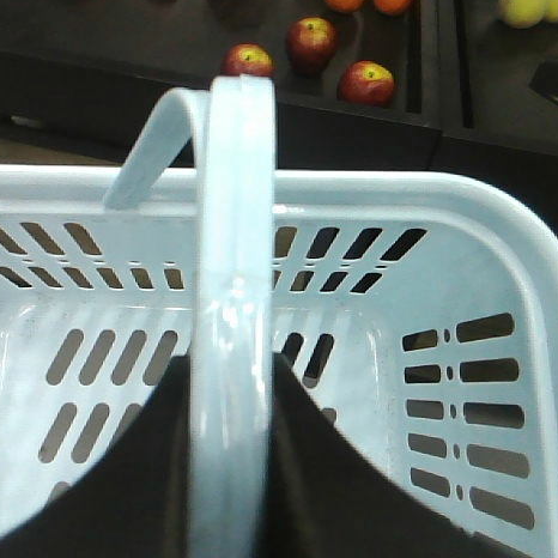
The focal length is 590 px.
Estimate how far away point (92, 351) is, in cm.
33.4
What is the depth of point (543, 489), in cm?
18.9
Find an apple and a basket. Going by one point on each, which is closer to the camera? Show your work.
Apple: pixel (365, 84), depth ≈ 79.4 cm
Basket: pixel (28, 303), depth ≈ 33.7 cm
Depths: 33.7 < 79.4
Answer: basket
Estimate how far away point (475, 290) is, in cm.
23.6
